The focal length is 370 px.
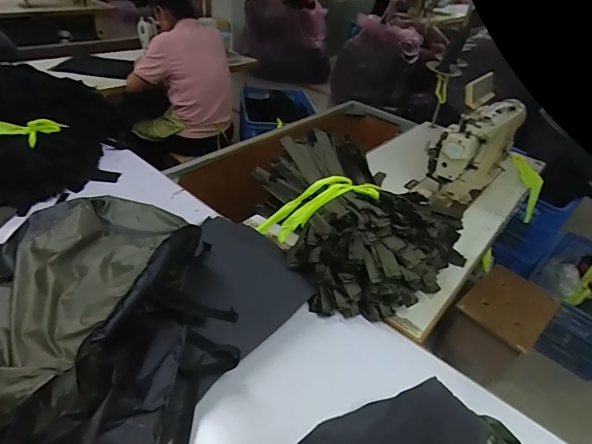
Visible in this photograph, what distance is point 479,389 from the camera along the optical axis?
0.680 m

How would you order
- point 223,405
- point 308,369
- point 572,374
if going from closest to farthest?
point 223,405
point 308,369
point 572,374

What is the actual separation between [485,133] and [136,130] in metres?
1.542

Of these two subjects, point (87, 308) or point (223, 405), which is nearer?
point (87, 308)

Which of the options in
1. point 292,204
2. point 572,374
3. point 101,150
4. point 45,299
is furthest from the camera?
point 572,374

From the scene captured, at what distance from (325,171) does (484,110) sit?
75.9 cm

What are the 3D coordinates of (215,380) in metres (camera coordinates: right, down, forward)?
(-0.137, 0.267, 0.619)

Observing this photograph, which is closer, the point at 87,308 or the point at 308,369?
the point at 87,308

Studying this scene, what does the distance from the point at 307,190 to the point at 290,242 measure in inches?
5.23

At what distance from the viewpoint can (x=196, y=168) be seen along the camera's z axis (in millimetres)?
1281

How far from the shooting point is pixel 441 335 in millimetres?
1366

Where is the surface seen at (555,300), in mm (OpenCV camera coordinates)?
(910, 274, 1286)

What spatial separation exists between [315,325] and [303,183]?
0.350m

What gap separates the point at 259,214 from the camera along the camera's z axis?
101.0cm

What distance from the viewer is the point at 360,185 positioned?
0.892 m

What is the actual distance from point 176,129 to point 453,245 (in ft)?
4.350

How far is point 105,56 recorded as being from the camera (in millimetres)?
1892

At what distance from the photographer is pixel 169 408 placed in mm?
546

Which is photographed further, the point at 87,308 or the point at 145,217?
the point at 145,217

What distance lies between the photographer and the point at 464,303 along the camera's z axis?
1.283 meters

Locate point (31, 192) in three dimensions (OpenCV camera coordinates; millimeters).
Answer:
(-679, -76, 944)

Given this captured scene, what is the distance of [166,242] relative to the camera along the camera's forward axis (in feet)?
2.141

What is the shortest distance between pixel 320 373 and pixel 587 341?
1.341 metres
